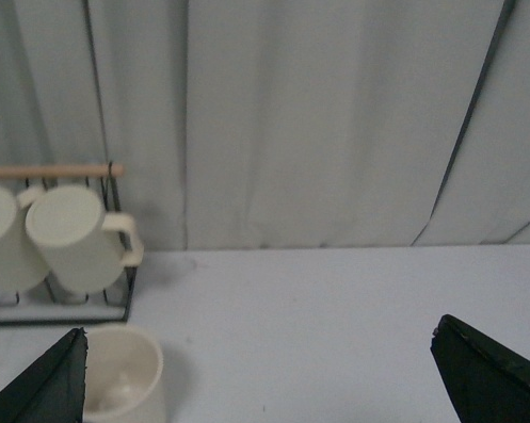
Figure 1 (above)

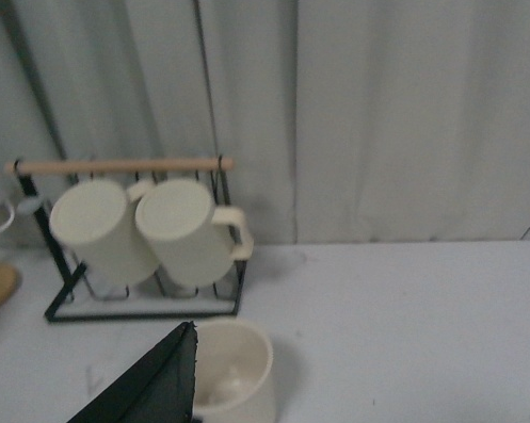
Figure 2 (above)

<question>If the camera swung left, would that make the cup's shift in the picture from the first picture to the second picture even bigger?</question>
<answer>yes</answer>
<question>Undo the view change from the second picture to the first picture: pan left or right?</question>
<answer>left</answer>
